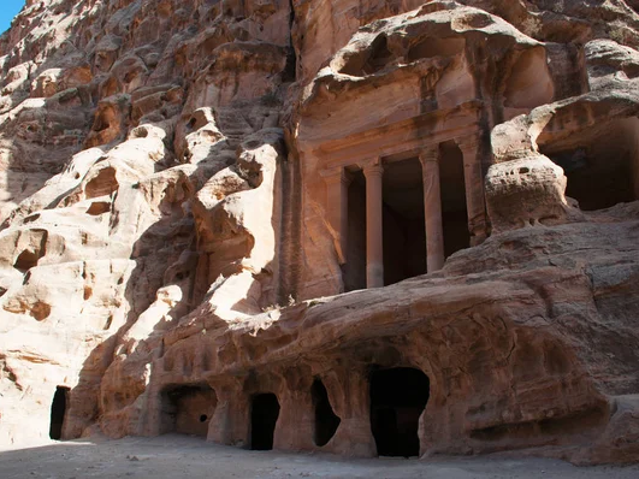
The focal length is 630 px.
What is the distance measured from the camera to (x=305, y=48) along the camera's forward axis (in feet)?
77.9

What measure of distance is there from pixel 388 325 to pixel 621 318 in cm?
348

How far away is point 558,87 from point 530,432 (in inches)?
357

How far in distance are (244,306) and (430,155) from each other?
6.14 metres

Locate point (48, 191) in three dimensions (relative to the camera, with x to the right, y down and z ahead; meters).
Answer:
(-9.82, -1.72, 23.06)

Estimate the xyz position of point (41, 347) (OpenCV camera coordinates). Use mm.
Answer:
(-7152, 2772, 16357)

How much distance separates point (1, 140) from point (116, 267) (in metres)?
19.0

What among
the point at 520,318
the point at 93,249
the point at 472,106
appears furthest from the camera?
the point at 93,249

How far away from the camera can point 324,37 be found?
23078 millimetres

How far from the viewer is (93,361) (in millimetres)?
17033

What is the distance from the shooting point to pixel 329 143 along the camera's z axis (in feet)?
58.4

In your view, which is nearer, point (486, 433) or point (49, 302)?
point (486, 433)

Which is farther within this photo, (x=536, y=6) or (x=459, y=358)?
(x=536, y=6)

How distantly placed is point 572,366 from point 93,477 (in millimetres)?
6502

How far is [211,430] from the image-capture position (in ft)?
45.3

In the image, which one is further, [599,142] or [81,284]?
[81,284]

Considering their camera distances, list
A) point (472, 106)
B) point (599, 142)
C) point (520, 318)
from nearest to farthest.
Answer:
point (520, 318), point (599, 142), point (472, 106)

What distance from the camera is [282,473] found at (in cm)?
855

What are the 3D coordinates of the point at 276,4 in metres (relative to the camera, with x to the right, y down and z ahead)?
(-1.94, -10.54, 28.37)

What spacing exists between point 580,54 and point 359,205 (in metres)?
7.27

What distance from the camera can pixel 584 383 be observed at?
830 centimetres

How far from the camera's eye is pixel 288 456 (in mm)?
11202

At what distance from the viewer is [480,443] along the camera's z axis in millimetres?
9374
